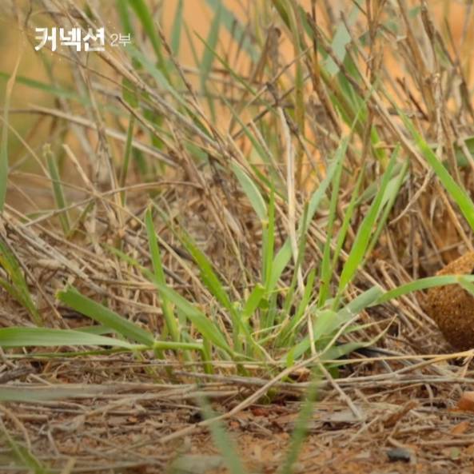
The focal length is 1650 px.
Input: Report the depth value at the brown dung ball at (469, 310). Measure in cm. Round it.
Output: 63 centimeters
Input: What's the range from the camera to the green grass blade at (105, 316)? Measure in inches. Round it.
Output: 23 inches
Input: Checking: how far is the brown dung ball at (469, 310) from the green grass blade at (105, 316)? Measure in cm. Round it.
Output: 14 centimeters
